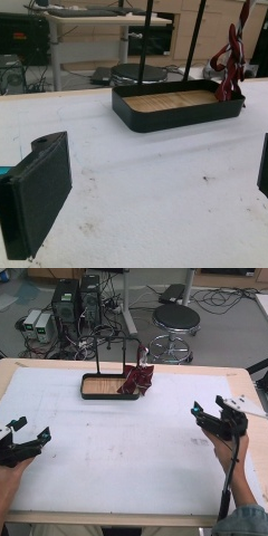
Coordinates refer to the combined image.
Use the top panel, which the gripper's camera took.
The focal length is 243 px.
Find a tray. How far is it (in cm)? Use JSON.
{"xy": [178, 114], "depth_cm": 33.6}
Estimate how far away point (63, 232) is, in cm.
18.3
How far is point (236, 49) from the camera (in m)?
0.370
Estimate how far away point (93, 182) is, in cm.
23.5
